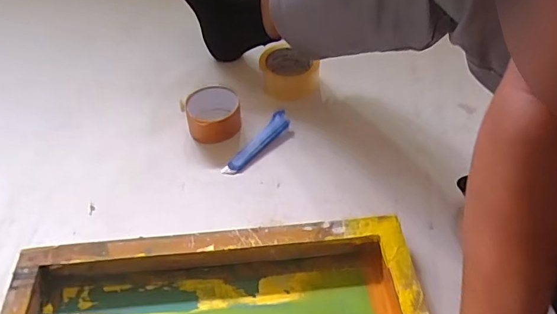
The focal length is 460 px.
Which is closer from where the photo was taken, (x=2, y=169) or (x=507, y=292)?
(x=507, y=292)

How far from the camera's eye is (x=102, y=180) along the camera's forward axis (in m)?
0.619

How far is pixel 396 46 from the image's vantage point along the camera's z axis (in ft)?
1.963

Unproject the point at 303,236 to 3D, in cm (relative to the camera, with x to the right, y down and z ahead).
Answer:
(2.9, 9.4, 55.0)

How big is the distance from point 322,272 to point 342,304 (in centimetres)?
4.2

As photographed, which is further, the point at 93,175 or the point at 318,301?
the point at 93,175

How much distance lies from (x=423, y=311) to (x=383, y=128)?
1.020 ft

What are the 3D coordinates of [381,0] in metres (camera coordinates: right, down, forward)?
(0.123, -0.188, 0.556)

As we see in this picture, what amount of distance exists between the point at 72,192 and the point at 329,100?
1.358ft

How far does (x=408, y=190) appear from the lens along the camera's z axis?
0.644 metres

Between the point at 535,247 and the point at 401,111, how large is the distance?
415 millimetres

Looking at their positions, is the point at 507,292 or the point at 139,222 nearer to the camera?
the point at 507,292

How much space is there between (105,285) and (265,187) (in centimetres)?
24.0

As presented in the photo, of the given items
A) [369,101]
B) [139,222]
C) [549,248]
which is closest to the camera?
[549,248]

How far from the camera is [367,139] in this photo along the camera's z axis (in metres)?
0.713

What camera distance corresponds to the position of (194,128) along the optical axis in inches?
27.19

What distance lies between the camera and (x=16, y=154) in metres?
0.642

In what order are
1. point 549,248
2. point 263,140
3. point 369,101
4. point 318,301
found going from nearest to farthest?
1. point 549,248
2. point 318,301
3. point 263,140
4. point 369,101

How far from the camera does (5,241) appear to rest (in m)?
0.583

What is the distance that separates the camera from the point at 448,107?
758mm

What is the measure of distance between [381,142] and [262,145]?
183 mm

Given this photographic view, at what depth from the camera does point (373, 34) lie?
0.586m

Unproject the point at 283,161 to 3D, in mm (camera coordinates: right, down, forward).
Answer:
(8, 6, 673)
